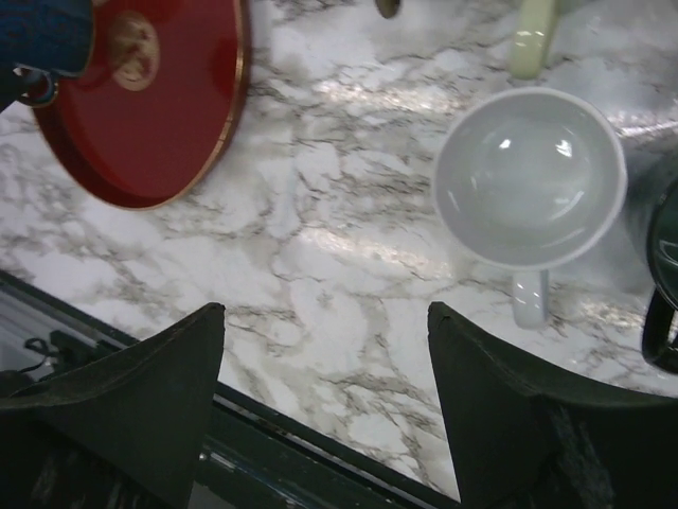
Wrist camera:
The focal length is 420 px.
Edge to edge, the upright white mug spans 9cm.
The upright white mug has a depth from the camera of 28cm.
